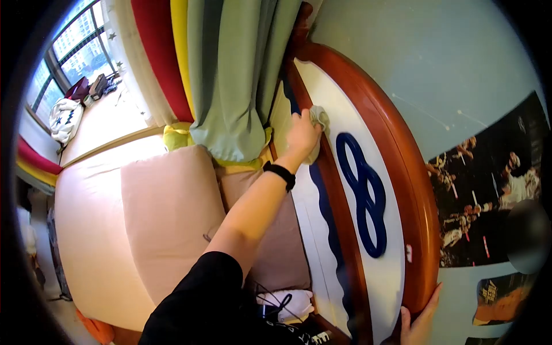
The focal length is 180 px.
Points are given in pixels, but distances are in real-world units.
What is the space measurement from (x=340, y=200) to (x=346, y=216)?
43 millimetres

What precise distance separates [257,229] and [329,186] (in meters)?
0.248

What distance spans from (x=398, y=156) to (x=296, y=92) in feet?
1.460

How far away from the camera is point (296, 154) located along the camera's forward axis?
0.383 m

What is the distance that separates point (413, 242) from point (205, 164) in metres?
0.741

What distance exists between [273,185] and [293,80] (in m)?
0.430

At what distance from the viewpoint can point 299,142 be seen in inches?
15.70

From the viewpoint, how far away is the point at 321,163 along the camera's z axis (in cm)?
48.6

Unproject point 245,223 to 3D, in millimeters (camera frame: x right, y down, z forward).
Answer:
(-66, 80, 284)

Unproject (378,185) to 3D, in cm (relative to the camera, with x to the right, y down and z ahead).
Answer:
(18.2, 1.8, 31.2)

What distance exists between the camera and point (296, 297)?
2.287ft

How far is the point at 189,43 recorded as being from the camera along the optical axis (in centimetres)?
34.6

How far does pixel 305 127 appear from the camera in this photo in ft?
1.359

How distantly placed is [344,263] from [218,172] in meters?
0.706

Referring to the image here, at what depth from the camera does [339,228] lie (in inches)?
17.61

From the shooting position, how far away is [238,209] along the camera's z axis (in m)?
0.293

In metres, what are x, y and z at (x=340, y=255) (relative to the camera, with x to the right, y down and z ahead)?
(0.161, 0.228, 0.457)

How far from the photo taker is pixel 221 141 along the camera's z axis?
0.755 meters
